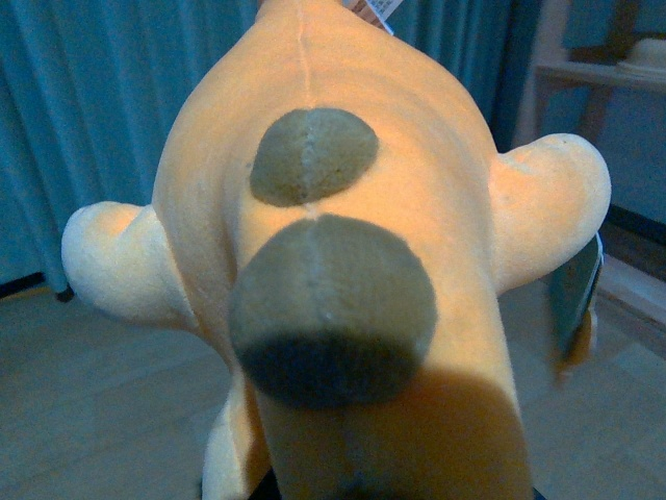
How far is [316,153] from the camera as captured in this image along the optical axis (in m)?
0.063

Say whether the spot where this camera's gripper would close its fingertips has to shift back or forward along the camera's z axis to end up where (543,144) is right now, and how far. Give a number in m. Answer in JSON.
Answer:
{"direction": "forward", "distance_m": 0.031}

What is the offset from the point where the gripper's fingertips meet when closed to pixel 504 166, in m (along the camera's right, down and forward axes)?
(0.043, -0.049, 0.022)

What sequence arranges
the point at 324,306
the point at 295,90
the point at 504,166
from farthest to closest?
the point at 504,166 → the point at 295,90 → the point at 324,306

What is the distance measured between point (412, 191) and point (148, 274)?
7.9cm

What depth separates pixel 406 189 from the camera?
0.068 metres

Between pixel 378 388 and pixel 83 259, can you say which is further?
pixel 83 259

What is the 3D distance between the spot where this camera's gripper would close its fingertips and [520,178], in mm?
68

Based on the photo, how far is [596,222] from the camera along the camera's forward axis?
0.125 m

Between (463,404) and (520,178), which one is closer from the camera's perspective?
(463,404)

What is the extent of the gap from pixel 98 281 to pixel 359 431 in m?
0.092

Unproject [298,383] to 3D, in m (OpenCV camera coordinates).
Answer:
(-0.005, 0.017, 0.055)

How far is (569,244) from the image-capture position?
0.402ft

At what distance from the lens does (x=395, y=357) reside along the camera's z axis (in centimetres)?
5.5

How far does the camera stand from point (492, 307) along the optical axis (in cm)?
6.9

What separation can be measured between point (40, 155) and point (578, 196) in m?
1.158

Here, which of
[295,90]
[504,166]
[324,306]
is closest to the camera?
[324,306]

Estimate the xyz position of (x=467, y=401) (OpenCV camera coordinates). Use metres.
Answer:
(0.019, 0.021, 0.059)

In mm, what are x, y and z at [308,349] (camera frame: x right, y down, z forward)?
(-3, 12, 54)

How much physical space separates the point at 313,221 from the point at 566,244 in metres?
0.094

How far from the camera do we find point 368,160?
6.7 centimetres

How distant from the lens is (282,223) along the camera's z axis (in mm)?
63

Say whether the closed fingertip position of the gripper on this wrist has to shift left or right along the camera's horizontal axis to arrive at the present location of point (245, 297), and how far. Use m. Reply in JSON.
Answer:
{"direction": "left", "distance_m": 0.020}

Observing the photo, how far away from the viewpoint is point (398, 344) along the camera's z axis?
55mm

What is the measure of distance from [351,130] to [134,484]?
0.749 metres

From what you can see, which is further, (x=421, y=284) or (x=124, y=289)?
(x=124, y=289)
